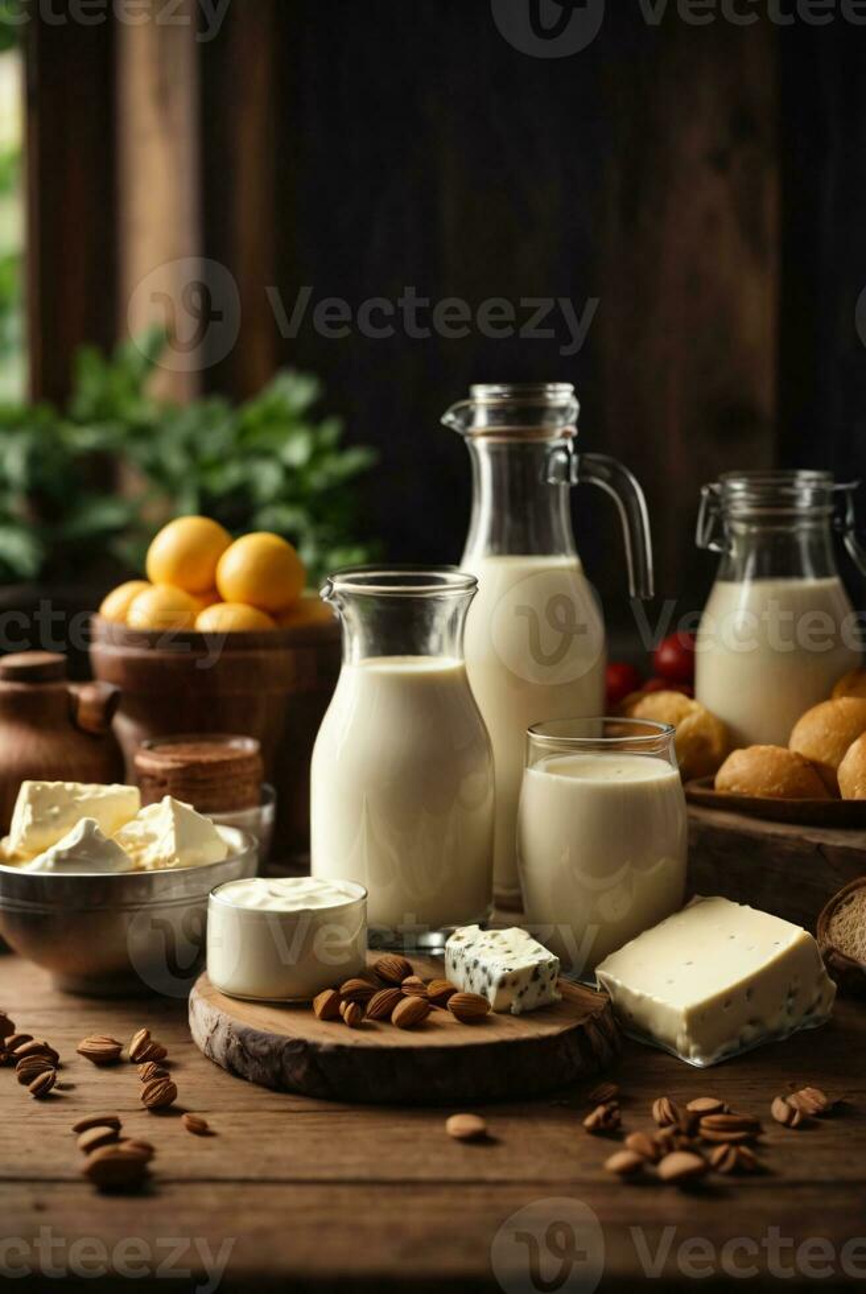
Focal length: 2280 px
Which has the larger distance to the camera, the wooden bowl of oranges @ 222,654 or the wooden tray @ 407,1053?
=> wooden bowl of oranges
At what distance from the camera does the block of cheese @ 717,983 appear in cm? A rough figure will do. Leave out the unit.
=> 104
In three-dimensional space, how far apart are the wooden tray @ 407,1053 and the block of cheese @ 717,983 in cm? A rough figure will do. Leave out the unit.
=> 15
From this vantage point, how far off is the spot at pixel 252,495 in cm? A rough figure will do. Leave out the unit.
=> 176
From the viewpoint of this shot, is the small bowl of yogurt @ 285,936 under 50 centimeters away? Answer yes or no.
=> no
